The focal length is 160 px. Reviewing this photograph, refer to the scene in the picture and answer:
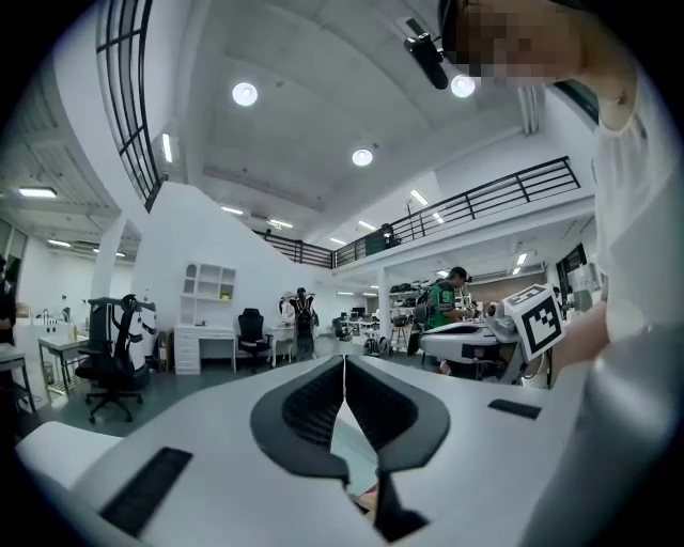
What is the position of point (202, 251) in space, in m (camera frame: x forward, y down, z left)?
(2.572, -0.458, 2.723)

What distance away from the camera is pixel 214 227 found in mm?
2774

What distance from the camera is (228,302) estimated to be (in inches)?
109.23

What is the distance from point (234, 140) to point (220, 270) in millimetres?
4328

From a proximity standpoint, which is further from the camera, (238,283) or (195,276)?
(238,283)

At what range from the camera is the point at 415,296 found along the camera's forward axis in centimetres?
383.5

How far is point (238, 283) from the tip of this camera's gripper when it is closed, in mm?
3579

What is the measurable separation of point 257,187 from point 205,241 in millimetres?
4012

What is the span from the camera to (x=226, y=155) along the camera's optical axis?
13.166ft

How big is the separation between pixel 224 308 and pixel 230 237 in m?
1.475

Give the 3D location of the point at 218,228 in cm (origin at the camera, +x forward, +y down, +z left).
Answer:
(283.8, -98.5, 258.0)

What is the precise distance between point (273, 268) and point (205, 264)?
1441 millimetres

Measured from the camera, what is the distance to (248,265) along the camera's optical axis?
3.190 m

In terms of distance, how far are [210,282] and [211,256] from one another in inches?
21.41

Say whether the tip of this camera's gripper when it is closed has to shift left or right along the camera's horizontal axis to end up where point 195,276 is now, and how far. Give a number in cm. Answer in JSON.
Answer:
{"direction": "left", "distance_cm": 267.1}

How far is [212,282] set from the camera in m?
2.535

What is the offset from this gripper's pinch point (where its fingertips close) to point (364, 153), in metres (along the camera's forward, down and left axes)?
(3.306, -3.068, -0.570)

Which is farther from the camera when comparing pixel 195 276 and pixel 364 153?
pixel 364 153

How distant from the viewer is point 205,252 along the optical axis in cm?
261.2

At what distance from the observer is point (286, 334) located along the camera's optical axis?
3.067 meters

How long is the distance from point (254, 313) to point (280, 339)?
753 mm

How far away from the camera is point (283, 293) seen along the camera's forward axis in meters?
3.649

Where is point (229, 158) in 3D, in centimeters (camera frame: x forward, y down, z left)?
(416.3, -401.1, 386.2)
